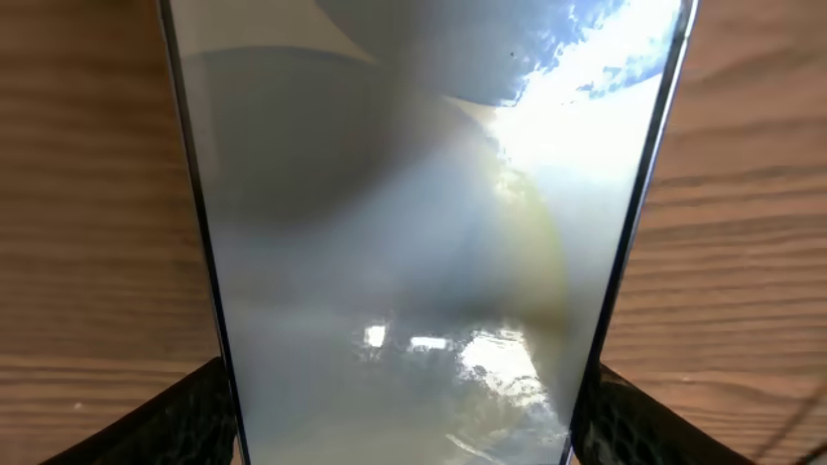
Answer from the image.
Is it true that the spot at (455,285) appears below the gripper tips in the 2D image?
no
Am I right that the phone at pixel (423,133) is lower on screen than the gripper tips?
no
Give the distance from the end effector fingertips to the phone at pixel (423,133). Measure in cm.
5.8 centimeters
